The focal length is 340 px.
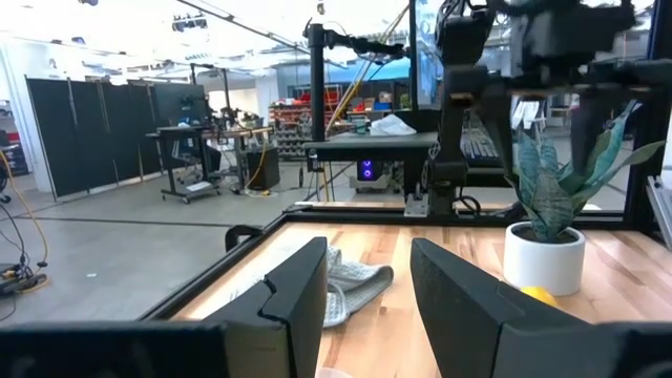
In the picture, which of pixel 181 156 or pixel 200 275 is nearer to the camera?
pixel 200 275

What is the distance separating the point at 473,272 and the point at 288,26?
531.5 cm

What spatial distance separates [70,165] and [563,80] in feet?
15.825

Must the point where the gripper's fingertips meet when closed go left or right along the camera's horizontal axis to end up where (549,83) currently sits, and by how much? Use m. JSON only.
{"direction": "right", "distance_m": 0.175}

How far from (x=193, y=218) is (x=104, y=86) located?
2222 mm

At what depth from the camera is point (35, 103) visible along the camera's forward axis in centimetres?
355.6

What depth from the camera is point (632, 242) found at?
588mm

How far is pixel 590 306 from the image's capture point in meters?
0.427

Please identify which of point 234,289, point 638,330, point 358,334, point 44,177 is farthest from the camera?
point 44,177

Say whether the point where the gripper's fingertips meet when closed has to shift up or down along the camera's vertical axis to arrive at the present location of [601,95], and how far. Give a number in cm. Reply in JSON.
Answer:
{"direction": "up", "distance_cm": 10.3}

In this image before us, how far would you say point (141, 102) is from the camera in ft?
14.104

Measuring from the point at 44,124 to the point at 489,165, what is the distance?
4.539m

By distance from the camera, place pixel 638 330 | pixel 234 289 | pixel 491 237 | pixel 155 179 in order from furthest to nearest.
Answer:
pixel 155 179 > pixel 491 237 > pixel 234 289 > pixel 638 330

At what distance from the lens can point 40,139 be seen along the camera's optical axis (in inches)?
143.03

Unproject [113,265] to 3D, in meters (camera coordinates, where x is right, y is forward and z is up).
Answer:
(-1.561, 2.336, -0.506)

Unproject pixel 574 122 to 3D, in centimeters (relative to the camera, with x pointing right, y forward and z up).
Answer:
(21.8, 31.1, 6.5)

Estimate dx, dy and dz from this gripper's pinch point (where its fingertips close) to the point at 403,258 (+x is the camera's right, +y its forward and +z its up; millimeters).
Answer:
(101, 476, -96)

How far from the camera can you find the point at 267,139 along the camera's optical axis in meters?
4.031

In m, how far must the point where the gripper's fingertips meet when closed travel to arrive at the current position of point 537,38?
0.280

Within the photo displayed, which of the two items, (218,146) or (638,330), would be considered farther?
(218,146)

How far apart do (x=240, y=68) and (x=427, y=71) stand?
4347 mm

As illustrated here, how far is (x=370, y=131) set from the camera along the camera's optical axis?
1.280m

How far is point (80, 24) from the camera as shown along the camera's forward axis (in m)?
4.086

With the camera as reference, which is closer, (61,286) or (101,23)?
(61,286)

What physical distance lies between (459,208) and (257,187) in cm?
342.2

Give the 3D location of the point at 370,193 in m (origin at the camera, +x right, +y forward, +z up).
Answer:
(0.307, 3.378, -0.015)

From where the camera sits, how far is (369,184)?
3.358m
